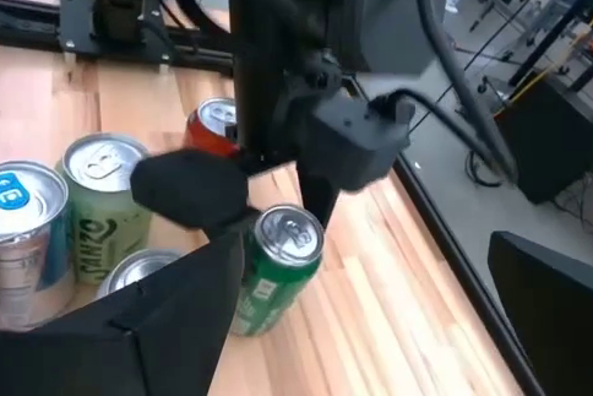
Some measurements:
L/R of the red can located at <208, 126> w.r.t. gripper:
left
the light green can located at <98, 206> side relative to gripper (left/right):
left
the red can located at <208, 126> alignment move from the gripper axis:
left by 116 millimeters, then down by 21 millimeters
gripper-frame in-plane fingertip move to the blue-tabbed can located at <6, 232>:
left by 183 millimeters, then down by 44 millimeters
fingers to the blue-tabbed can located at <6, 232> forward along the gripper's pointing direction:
88 millimeters
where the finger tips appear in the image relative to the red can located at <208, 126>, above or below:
below
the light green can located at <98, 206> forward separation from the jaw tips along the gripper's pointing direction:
139 millimeters
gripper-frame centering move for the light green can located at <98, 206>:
left by 164 millimeters, then down by 52 millimeters
